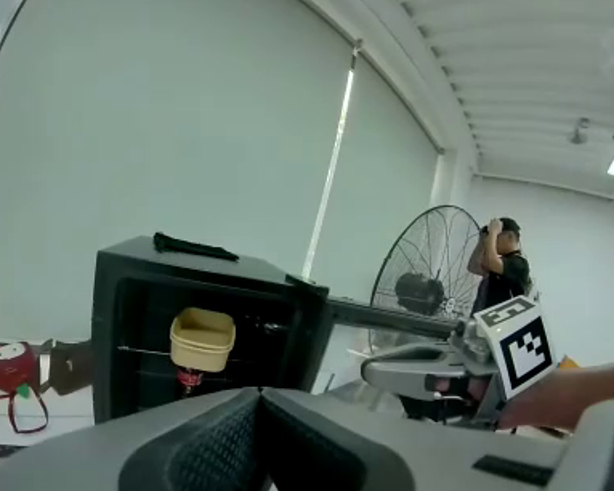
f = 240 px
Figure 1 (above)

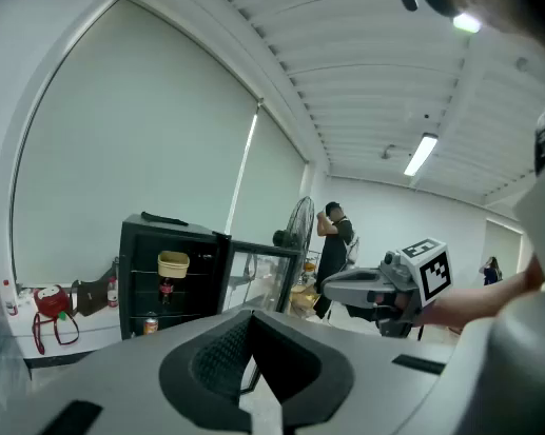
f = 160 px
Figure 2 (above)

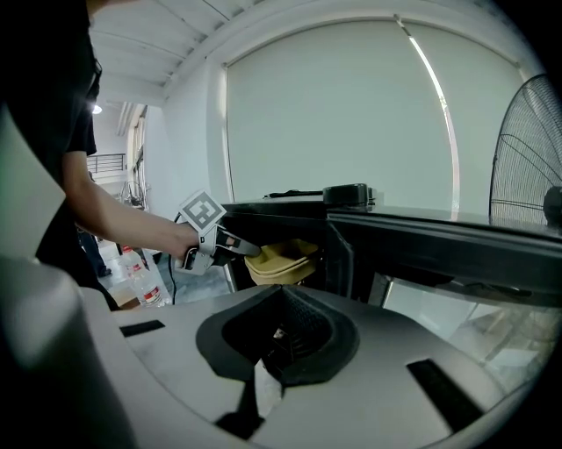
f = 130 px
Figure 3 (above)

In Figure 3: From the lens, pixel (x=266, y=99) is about 2.9 feet away.
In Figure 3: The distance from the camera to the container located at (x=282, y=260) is 1.1 feet.
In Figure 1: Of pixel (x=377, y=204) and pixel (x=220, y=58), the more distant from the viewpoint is pixel (x=377, y=204).
